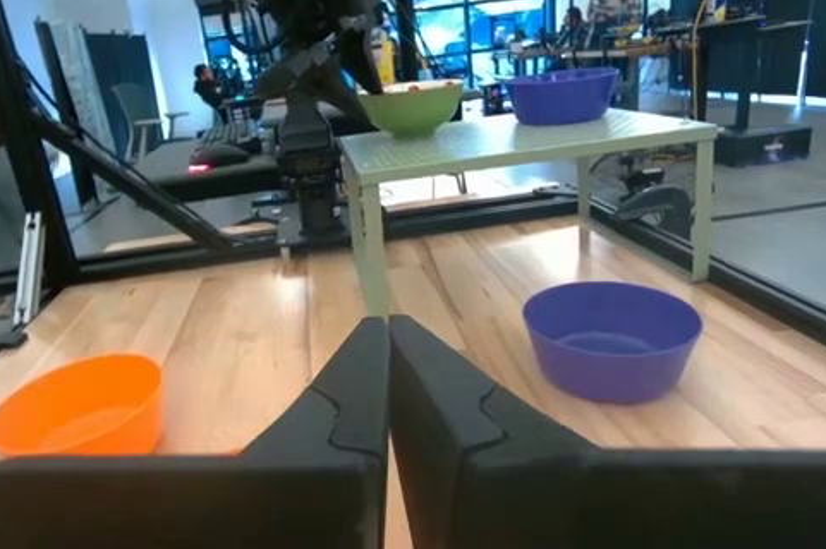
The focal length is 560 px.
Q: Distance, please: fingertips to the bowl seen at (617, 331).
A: Roughly 0.411m.
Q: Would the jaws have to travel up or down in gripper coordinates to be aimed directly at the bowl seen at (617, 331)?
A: Down.
